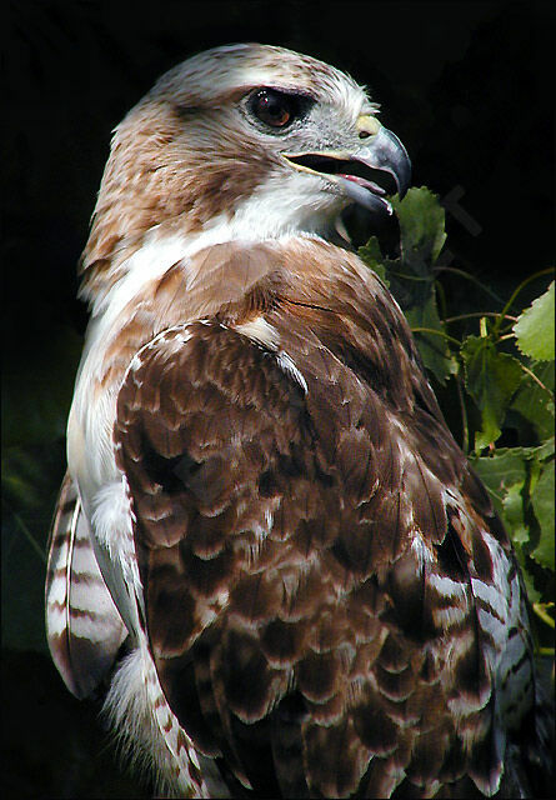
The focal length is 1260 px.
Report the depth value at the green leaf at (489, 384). about 20.5in
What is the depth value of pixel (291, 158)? about 20.5in
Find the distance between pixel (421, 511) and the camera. about 19.2in
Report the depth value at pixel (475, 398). about 20.7in
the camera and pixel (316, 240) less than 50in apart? yes
